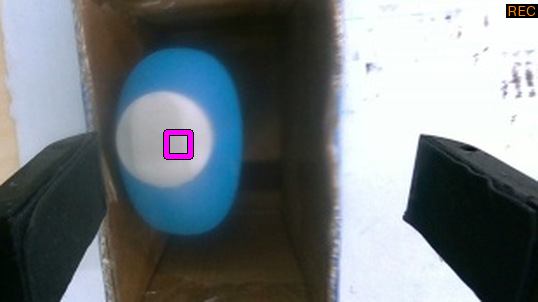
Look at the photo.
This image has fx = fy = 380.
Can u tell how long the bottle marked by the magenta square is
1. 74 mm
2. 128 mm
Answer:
1. 74 mm
